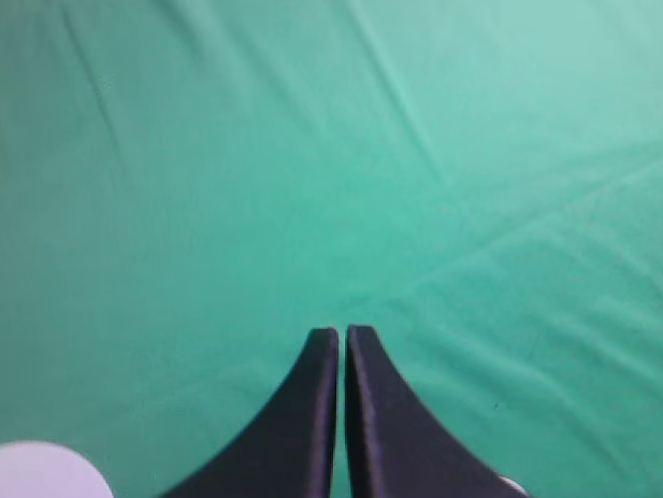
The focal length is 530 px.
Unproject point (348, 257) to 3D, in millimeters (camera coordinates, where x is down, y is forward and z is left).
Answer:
(6, 394, -13)

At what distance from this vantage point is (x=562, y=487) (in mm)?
366

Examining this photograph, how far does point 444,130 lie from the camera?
43.1cm

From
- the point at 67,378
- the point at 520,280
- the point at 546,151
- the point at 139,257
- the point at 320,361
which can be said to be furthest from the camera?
the point at 546,151

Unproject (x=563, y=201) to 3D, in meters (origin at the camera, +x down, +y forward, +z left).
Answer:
(-0.038, 0.425, -0.187)

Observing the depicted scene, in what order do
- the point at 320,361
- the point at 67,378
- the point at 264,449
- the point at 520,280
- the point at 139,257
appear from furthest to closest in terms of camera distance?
the point at 520,280 → the point at 139,257 → the point at 67,378 → the point at 320,361 → the point at 264,449

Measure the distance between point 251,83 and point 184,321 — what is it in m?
0.194

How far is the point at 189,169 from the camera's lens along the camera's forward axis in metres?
0.399

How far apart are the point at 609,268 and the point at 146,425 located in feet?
1.167

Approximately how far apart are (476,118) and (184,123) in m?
0.237

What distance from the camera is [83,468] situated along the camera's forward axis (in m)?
0.337

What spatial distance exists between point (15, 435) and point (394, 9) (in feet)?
1.406

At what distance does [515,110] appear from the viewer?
44.3 centimetres

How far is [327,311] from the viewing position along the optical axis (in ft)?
1.254

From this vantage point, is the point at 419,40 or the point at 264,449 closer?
the point at 264,449

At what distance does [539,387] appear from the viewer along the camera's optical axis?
383mm

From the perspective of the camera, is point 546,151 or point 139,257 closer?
point 139,257

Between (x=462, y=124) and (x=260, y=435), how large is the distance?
15.69 inches

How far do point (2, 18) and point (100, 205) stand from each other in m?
0.176

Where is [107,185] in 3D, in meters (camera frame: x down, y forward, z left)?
(-0.047, 0.389, 0.164)

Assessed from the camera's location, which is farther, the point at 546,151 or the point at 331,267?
the point at 546,151

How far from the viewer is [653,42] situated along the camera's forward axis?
0.477 meters

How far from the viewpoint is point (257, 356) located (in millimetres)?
369
